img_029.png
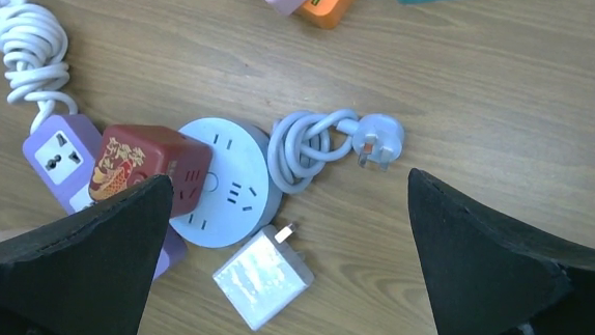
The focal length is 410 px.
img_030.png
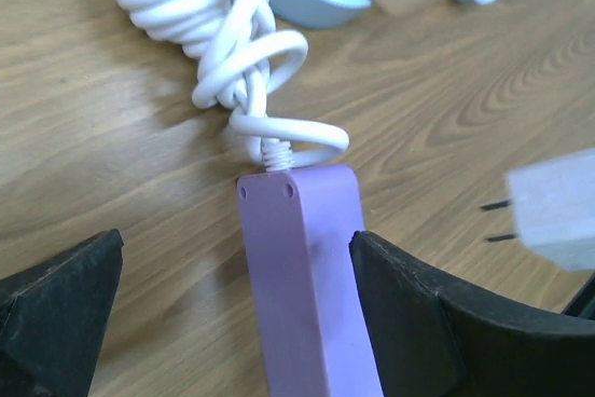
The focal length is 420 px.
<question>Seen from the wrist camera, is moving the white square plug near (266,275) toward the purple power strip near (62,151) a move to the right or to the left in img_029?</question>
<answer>left</answer>
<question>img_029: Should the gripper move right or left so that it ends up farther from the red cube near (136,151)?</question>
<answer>right</answer>
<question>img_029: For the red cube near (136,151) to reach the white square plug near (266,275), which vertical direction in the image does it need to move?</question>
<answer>down</answer>
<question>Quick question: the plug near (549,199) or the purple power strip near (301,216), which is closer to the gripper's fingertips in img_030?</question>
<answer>the purple power strip</answer>
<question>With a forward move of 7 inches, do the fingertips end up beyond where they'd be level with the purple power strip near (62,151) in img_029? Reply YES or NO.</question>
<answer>YES</answer>
